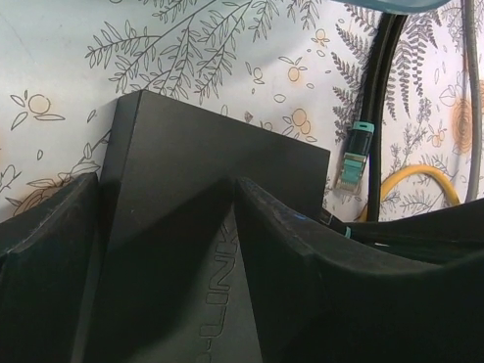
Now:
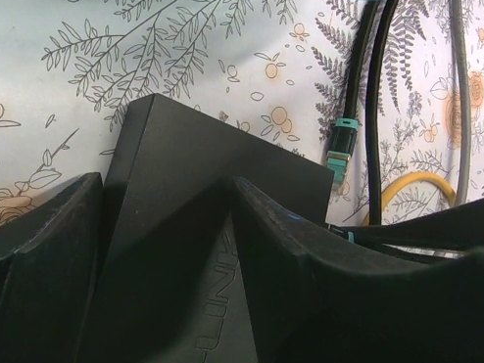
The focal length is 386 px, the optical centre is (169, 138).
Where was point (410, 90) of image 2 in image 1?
[420, 96]
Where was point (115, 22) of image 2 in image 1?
[152, 24]
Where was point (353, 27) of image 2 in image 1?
[370, 34]
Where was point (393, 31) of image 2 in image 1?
[407, 39]
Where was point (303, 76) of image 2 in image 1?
[322, 80]
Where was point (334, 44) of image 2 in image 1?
[352, 50]
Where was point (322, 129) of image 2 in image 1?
[338, 132]
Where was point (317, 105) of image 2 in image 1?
[334, 108]
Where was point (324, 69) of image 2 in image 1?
[342, 74]
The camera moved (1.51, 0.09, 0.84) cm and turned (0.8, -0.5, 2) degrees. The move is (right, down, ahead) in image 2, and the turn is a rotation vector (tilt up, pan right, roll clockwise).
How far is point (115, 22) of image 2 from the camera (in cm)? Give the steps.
Same point in image 1: (152, 24)
Lens distortion: small
Without the rotation = (152, 24) rotated by (-0.8, 0.5, -2) degrees = (152, 30)
Disparity in x = 152 − 115 = 37 px
Pixels from centre = 152 − 169 = -17 px
Depth = (focal length × move right − pixels from centre × move ahead) / disparity = (386 × 1.51 − (-17) × 0.84) / 37 = (582.86 − (-14.28)) / 37 = 597.14 / 37 = 16.1 cm
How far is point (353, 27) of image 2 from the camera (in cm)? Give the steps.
Same point in image 1: (370, 34)
Lens distortion: small
Without the rotation = (370, 34) rotated by (-0.8, 0.5, -2) degrees = (370, 32)
Disparity in x = 370 − 353 = 17 px
Pixels from centre = 370 − 169 = 201 px
Depth = (focal length × move right − pixels from centre × move ahead) / disparity = (386 × 1.51 − 201 × 0.84) / 17 = (582.86 − 168.84) / 17 = 414.02 / 17 = 24.4 cm
